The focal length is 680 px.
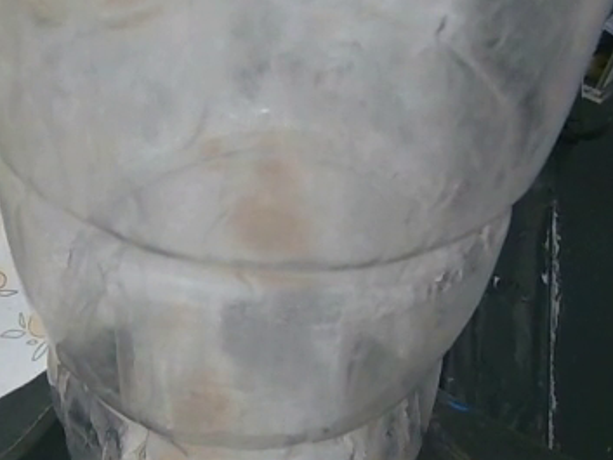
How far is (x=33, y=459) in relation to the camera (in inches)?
3.32

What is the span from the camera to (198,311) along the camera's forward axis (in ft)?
0.20

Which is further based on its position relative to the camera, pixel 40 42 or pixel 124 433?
pixel 124 433

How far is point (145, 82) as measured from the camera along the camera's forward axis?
0.05 meters

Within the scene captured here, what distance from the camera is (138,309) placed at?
0.06 m

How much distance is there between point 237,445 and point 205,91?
3.9 centimetres

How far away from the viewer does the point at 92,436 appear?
0.269 ft

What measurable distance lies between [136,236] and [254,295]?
1.2 centimetres

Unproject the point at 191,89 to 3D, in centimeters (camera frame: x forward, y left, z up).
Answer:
(5.3, 0.9, 1.1)

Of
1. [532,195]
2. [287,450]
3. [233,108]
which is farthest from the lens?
[532,195]

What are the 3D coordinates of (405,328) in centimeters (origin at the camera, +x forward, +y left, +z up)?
(7.0, -1.0, -1.0)

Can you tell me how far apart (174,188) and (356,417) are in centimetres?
3.5

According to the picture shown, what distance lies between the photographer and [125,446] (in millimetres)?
79

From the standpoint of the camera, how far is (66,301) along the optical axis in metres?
0.07

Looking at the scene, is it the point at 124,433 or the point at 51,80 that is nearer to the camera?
the point at 51,80

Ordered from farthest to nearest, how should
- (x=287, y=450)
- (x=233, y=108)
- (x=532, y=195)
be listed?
(x=532, y=195) > (x=287, y=450) > (x=233, y=108)

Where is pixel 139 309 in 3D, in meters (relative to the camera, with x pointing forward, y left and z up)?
(0.064, 0.016, -0.008)

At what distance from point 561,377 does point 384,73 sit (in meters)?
0.38

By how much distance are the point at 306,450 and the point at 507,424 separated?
0.32 meters

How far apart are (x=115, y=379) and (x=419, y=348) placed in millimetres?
33

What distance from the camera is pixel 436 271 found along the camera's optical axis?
0.224ft

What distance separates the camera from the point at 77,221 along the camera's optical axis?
6.2 centimetres
